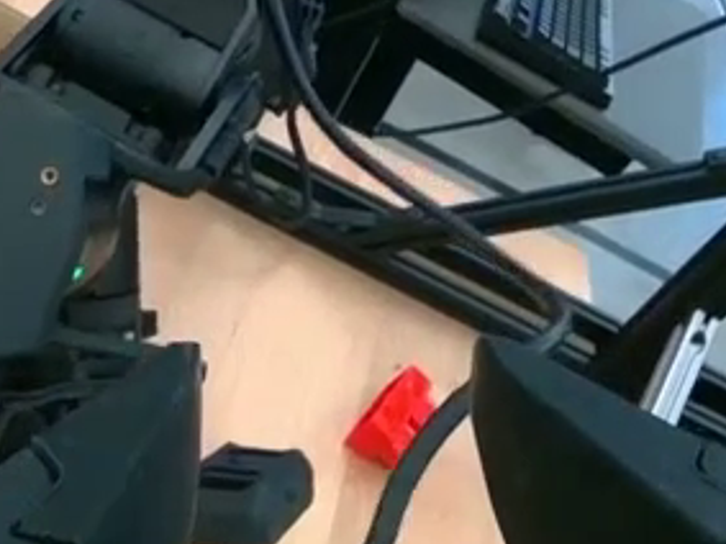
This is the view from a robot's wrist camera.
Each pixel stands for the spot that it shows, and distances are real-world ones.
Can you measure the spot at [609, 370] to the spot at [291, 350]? roughly 262mm
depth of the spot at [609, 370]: roughly 668mm
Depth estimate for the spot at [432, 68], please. roughly 901mm
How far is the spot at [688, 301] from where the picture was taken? roughly 613mm
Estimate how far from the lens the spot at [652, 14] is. roughly 1136mm
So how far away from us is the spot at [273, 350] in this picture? roughly 545mm
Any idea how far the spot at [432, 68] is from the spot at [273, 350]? roughly 466mm
